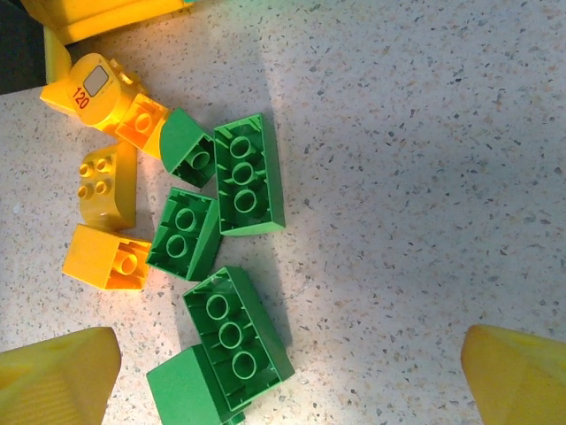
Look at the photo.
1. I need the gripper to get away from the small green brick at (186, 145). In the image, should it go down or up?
Down
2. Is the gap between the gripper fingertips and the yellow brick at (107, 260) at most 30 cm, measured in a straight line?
Yes
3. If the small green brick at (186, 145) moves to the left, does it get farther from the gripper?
Yes
